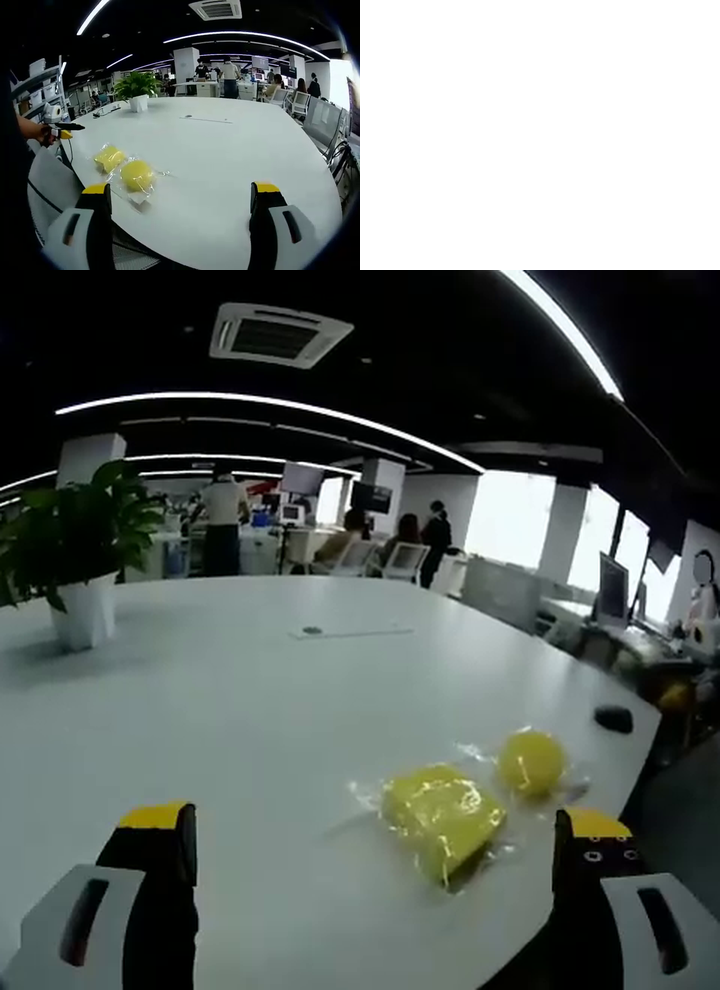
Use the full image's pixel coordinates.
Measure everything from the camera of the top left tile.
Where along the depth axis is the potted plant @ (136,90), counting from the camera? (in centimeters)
about 79.4 cm
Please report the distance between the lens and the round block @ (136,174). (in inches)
about 9.8 in
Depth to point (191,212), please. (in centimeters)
about 19.4 cm
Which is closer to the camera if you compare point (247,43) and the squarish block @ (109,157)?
the squarish block @ (109,157)
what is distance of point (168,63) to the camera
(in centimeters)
about 565.8 cm
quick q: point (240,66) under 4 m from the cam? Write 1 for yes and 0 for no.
0
